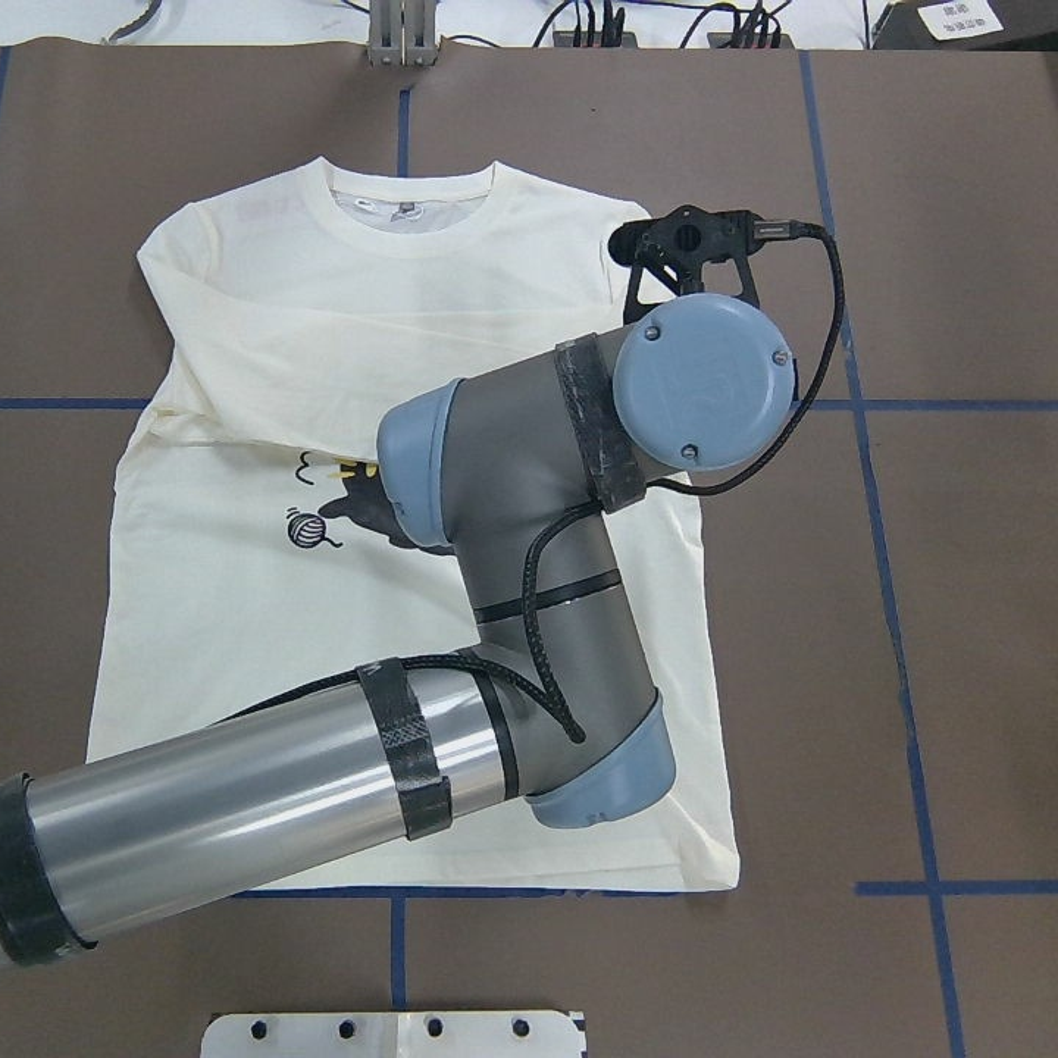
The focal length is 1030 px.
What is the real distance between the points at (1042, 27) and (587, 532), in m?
1.02
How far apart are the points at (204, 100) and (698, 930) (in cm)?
87.6
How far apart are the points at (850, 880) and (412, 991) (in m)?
0.33
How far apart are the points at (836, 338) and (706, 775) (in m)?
0.42
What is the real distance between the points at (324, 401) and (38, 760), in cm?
37.1
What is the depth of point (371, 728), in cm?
45.7
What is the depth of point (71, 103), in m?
1.01
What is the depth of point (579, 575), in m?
0.47
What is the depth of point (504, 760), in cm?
46.4
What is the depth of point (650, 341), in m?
0.44
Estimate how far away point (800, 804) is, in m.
0.79
